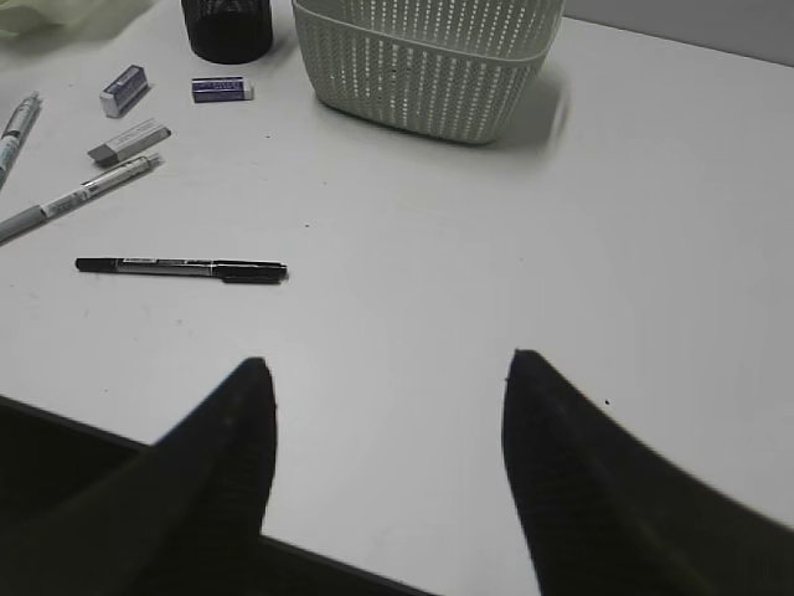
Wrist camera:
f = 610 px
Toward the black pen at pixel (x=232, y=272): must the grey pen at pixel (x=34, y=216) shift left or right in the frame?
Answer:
right
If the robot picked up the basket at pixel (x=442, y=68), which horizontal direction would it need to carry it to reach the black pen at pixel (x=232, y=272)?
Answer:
left
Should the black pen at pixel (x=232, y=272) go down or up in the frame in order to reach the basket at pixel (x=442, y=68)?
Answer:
up
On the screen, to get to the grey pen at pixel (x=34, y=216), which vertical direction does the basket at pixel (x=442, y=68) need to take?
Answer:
down
